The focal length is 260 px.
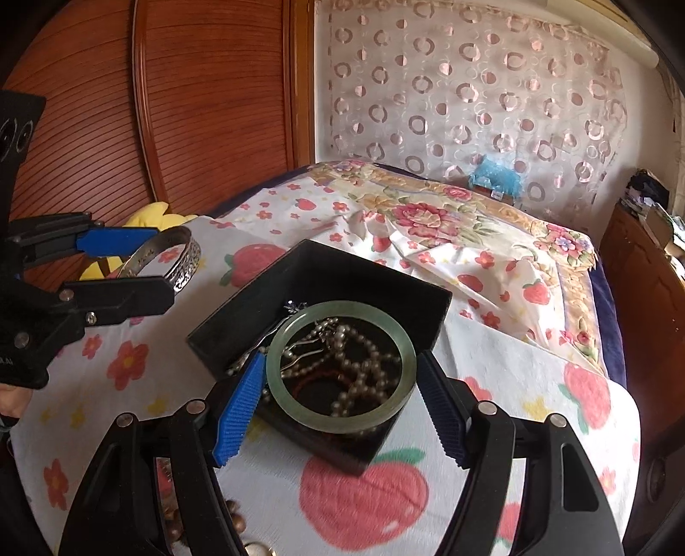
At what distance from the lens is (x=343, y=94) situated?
1.666m

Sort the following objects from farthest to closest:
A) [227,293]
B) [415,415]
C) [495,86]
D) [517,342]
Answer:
[495,86] → [227,293] → [517,342] → [415,415]

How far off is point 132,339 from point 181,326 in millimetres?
62

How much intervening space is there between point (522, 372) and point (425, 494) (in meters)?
0.131

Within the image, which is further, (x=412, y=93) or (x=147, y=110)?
(x=412, y=93)

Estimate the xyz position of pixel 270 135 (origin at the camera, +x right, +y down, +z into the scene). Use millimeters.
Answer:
(-318, -690, 1020)

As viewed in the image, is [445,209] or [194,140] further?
[445,209]

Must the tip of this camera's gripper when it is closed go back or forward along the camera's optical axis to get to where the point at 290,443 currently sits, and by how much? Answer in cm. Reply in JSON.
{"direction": "forward", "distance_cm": 2.0}

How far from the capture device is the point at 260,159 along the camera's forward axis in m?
1.035

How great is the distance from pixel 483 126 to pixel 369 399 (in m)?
1.926

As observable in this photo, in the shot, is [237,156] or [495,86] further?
[495,86]

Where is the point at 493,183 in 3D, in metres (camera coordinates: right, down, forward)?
(1.035, -0.713, 1.478)

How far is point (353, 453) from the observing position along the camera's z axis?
107 mm

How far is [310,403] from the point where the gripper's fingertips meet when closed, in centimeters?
5.9

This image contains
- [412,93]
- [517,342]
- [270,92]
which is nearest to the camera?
[517,342]

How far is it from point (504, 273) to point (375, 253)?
15.31 inches

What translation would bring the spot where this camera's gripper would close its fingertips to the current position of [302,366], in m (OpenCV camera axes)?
(-0.029, 0.020, 0.056)

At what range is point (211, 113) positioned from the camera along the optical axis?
0.718 metres

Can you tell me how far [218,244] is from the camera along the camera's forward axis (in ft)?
1.045

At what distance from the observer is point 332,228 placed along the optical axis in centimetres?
68.4

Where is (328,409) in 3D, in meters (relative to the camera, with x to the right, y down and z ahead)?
(-0.009, 0.080, 0.161)

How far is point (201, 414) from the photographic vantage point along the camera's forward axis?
69 mm

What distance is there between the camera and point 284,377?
0.580ft

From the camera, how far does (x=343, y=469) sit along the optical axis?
0.429 ft

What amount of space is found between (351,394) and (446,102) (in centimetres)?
193.6

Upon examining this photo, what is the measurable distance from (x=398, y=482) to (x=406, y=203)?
41.22 inches

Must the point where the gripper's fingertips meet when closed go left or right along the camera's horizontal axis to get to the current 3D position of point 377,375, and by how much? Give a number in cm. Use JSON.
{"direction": "right", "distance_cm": 2.4}
